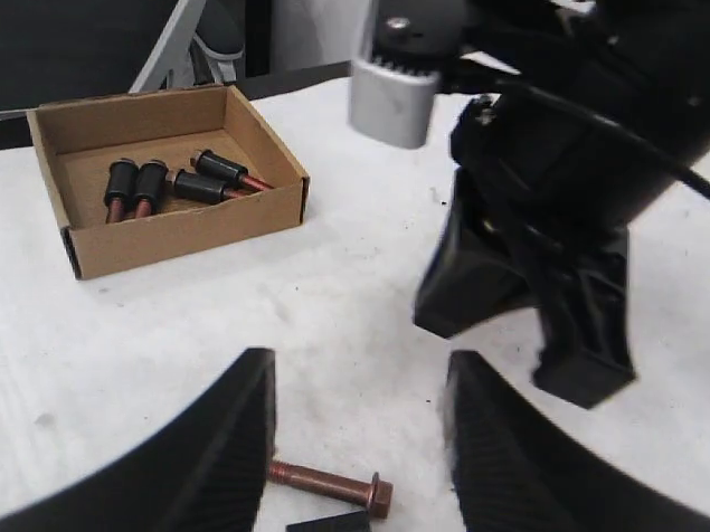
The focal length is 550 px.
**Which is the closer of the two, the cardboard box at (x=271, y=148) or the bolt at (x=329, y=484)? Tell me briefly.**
The bolt, I think.

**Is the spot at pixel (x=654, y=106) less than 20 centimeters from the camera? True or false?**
True.

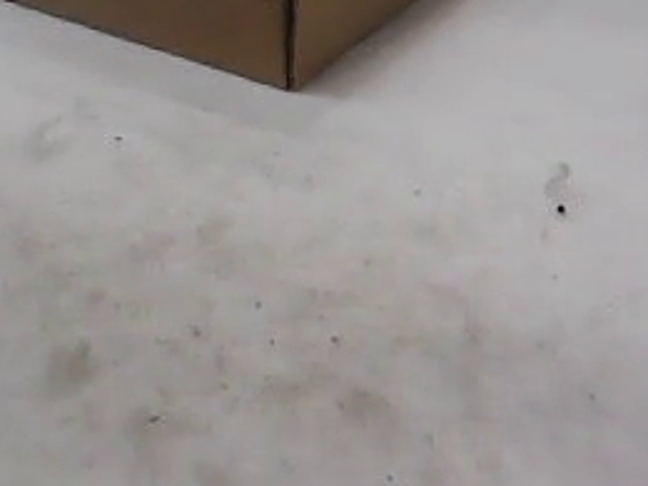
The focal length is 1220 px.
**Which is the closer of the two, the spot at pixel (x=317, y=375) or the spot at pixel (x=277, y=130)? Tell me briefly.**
The spot at pixel (x=317, y=375), I think.

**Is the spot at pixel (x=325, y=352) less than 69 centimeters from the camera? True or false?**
True.

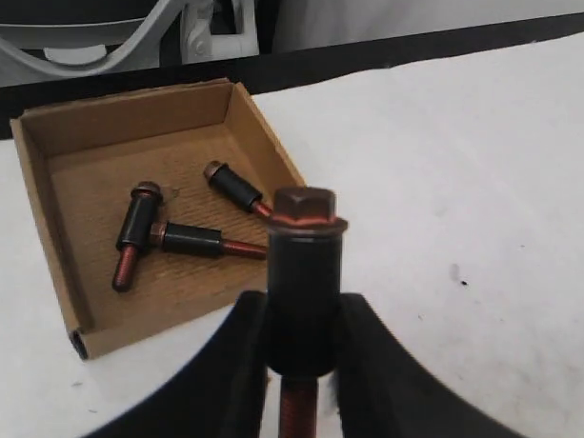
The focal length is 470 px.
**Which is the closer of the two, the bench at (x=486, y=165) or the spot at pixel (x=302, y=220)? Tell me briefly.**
The spot at pixel (x=302, y=220), I think.

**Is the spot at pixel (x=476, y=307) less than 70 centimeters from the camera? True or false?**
True.

